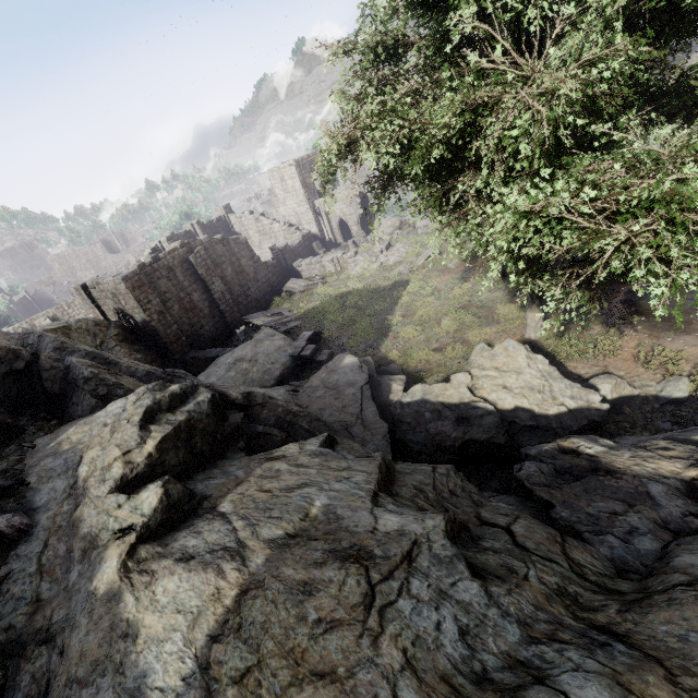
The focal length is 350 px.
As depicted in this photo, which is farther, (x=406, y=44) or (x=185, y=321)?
(x=185, y=321)

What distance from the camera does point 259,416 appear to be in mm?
8844

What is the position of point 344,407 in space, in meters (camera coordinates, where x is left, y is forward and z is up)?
(0.16, 11.23, -1.88)

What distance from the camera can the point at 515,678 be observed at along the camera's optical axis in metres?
2.19

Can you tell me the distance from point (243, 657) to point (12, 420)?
24.1 feet

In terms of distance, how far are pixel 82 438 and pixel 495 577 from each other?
6.73m

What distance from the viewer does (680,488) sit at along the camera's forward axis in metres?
4.38

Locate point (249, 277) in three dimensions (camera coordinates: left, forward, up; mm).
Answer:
(8337, 29156, 5968)

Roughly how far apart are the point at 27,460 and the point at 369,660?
690cm

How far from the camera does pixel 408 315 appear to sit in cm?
1878

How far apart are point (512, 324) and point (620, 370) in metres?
4.53

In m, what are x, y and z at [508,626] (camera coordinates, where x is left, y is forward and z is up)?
(-1.18, 2.58, -2.05)

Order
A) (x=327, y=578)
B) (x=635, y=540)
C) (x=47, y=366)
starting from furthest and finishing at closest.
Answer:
1. (x=47, y=366)
2. (x=635, y=540)
3. (x=327, y=578)

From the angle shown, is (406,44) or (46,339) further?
(46,339)

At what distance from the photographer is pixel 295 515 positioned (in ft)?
12.3

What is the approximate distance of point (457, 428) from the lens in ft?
29.6

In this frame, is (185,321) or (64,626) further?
(185,321)

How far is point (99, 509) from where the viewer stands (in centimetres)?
442

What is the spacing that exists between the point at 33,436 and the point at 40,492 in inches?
96.1

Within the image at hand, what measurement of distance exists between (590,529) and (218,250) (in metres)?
27.6

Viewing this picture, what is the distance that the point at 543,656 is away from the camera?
236 cm

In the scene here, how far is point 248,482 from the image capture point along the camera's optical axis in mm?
5062

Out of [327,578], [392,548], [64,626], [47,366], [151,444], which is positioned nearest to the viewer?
[327,578]
